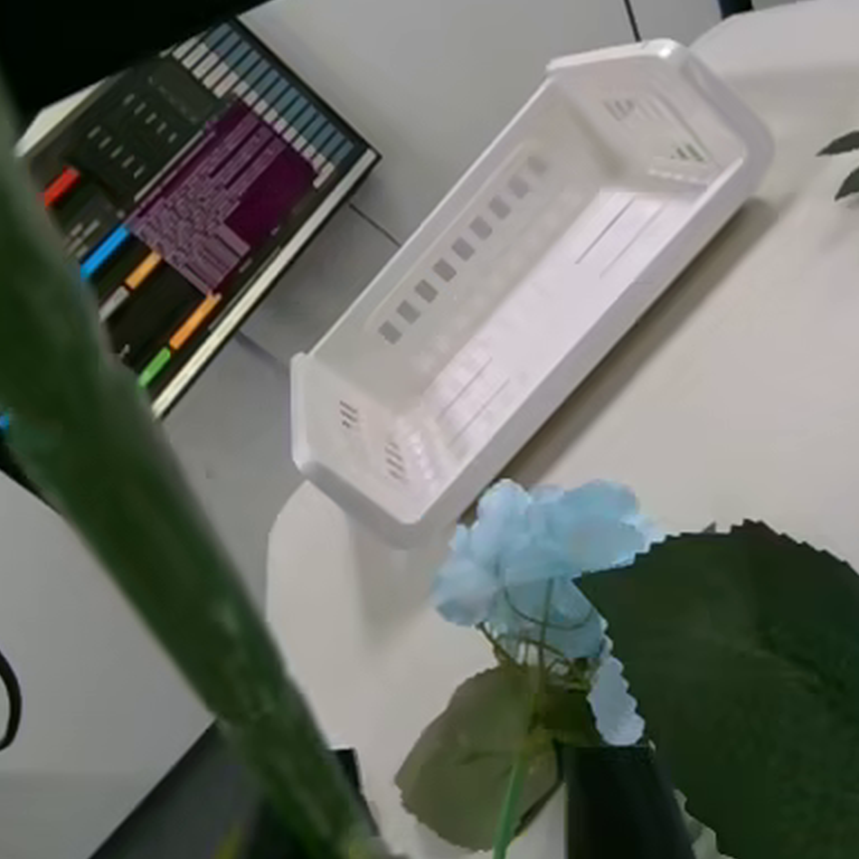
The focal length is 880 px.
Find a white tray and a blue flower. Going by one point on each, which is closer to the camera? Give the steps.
White tray: at (607, 184), depth ≈ 78.8 cm
Blue flower: at (522, 567), depth ≈ 36.5 cm
Comparison: 36.5 < 78.8
Closer to the camera: blue flower
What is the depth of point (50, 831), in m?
2.62
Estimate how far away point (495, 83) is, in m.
2.33
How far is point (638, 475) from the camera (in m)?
0.49
